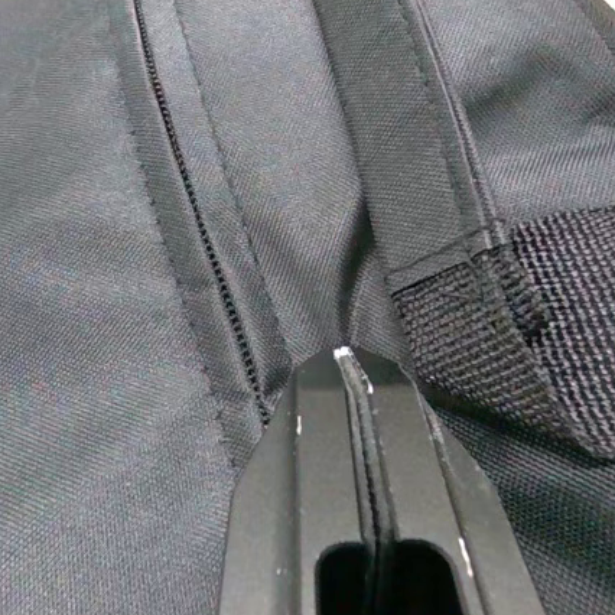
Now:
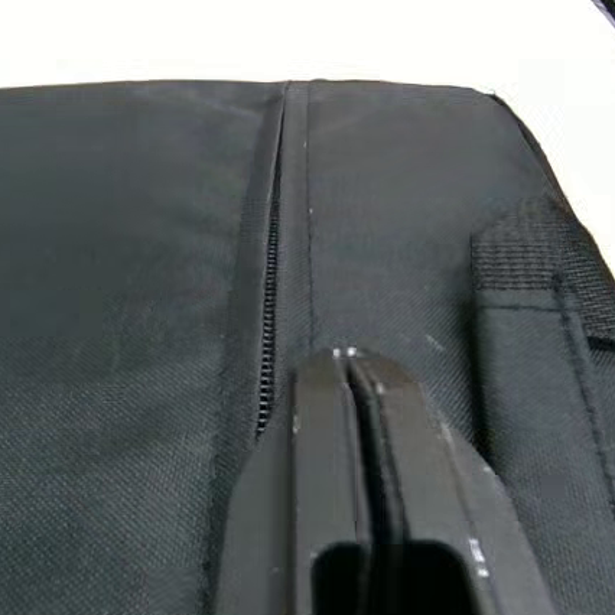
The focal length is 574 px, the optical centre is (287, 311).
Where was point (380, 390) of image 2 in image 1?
on the gripper
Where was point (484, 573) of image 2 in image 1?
on the gripper
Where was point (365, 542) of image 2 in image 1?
on the gripper
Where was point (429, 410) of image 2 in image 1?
on the gripper
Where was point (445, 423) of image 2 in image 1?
on the gripper
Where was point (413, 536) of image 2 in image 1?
on the gripper
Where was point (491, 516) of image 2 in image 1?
on the gripper
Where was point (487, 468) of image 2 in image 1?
on the gripper
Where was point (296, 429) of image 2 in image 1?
on the gripper
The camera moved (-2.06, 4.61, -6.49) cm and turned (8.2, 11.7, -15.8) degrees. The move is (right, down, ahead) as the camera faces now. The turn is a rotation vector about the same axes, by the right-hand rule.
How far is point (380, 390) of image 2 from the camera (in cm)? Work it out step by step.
In image 1: it moves with the camera, so can't triangulate
Estimated depth ≈ 7.4 cm
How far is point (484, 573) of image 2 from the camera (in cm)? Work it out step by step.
In image 1: it moves with the camera, so can't triangulate
Estimated depth ≈ 5.5 cm
